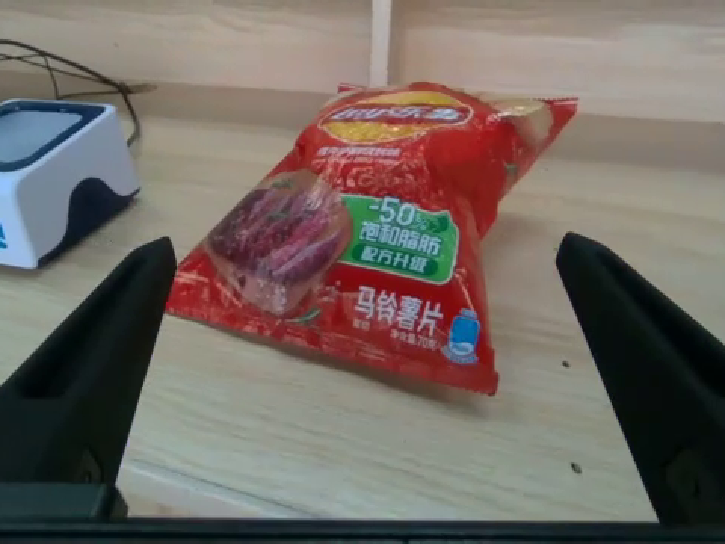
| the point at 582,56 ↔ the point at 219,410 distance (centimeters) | 49.4 |
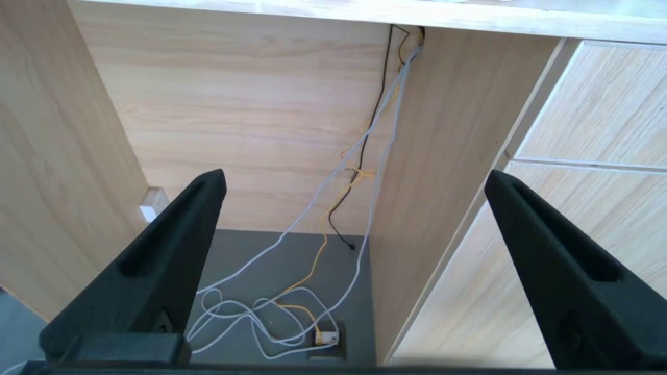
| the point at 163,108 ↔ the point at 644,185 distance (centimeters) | 96.2 |
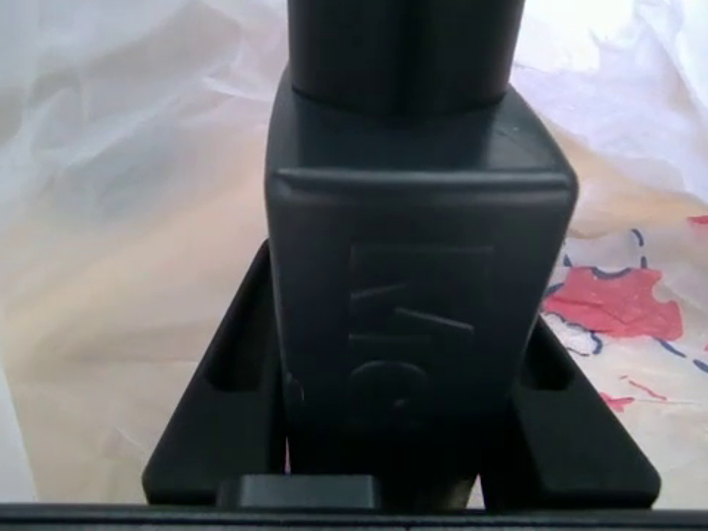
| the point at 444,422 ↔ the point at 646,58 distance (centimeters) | 17.4 |
